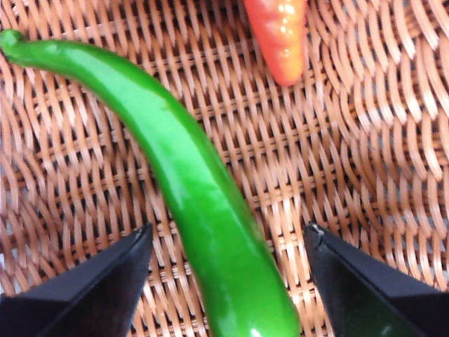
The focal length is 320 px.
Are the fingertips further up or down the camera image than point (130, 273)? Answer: up
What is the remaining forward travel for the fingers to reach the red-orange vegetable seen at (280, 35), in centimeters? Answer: approx. 2.2 cm
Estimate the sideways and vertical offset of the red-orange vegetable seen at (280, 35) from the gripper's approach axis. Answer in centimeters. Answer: right by 2.0 cm / up by 7.7 cm
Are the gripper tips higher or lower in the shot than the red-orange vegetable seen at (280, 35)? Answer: lower
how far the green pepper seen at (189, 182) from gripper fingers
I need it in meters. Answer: approx. 0.033 m
